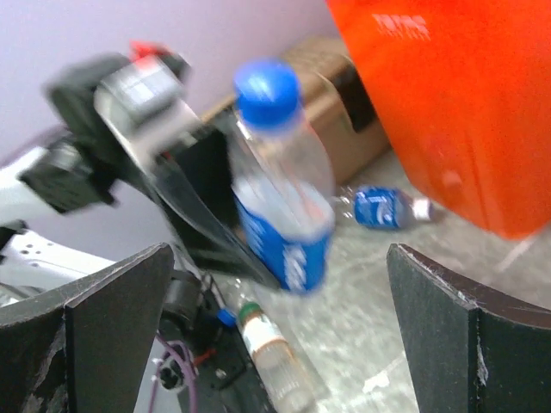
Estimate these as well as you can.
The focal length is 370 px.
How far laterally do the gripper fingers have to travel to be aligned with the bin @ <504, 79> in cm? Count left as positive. -19.2
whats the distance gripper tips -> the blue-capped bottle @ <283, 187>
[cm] 6.1
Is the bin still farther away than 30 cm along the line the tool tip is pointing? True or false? False
